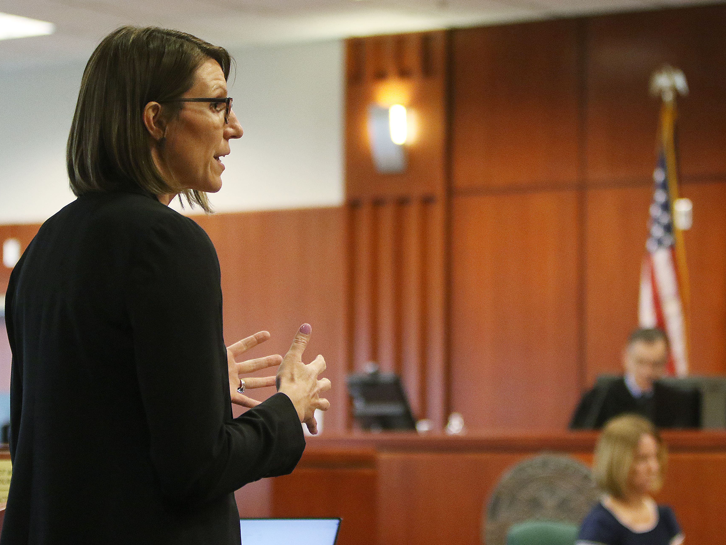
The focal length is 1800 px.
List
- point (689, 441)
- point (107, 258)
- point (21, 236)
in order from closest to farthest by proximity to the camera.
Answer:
1. point (107, 258)
2. point (689, 441)
3. point (21, 236)

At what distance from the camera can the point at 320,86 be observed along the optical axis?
540 inches

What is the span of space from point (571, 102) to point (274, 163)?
242 cm

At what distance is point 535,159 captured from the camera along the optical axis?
12.8 meters

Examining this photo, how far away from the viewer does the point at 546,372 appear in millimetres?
12606

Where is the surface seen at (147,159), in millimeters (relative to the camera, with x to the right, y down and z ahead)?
(-240, -126, 2010)

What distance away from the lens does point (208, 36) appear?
1316 cm

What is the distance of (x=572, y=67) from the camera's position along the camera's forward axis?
12757mm

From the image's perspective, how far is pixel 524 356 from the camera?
41.7 ft

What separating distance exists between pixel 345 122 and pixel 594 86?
1.94 meters

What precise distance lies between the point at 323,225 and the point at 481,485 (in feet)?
18.7

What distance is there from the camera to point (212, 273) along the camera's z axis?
1822 mm

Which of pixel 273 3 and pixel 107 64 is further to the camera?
pixel 273 3

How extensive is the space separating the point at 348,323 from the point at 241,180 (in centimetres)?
149

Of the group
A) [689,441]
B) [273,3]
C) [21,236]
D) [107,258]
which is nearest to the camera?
[107,258]

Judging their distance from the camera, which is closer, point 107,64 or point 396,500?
point 107,64

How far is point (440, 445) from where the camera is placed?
8238 millimetres

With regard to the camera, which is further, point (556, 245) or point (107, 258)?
point (556, 245)

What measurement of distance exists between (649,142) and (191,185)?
1053 cm

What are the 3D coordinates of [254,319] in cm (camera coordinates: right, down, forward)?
(-83, 36, 1383)

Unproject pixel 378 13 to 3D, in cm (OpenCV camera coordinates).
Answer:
(11, -182, 1265)

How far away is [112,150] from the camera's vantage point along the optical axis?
1.98 meters

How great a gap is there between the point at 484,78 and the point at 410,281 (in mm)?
1572
